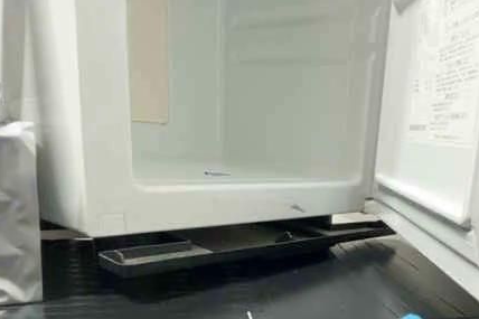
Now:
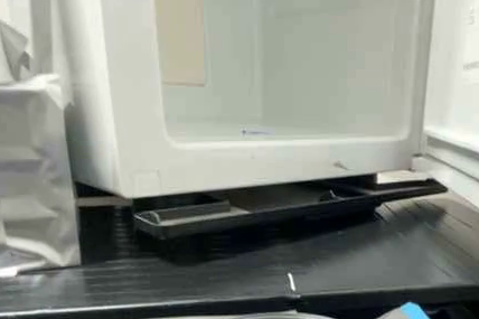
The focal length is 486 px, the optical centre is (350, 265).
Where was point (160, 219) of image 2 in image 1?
[124, 258]
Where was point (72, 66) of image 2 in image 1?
[42, 108]
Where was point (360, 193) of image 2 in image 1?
[316, 233]
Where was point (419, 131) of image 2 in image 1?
[371, 178]
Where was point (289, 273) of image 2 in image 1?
[248, 311]
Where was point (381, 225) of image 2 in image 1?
[334, 264]
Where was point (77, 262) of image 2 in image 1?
[39, 298]
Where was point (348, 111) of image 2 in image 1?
[305, 155]
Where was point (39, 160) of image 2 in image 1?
[8, 201]
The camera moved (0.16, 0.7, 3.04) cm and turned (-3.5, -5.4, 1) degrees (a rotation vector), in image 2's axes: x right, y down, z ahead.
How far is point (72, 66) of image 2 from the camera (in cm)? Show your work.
In image 1: (42, 108)
Lens distortion: too large to triangulate
Estimated depth ≈ 34.6 cm
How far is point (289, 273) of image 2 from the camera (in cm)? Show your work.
In image 1: (248, 311)
Lens distortion: small
With the camera's turn undone = (248, 311) rotated by (3.5, 5.4, -1) degrees = (296, 282)
Shift in y = 282 - 273 = 9 px, too small to triangulate
Estimated depth ≈ 32.2 cm
